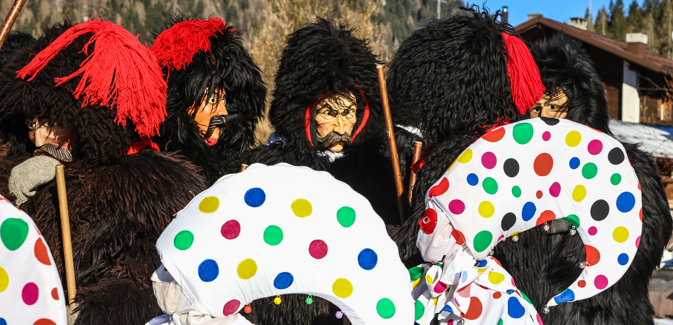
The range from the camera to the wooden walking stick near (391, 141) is 266.3 centimetres.
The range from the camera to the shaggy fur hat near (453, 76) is 246.0 centimetres.
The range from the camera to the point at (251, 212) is 186.9 centimetres.
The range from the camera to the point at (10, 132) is 251.7 centimetres.
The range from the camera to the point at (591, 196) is 225.8 centimetres.
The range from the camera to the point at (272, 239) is 186.7 centimetres.
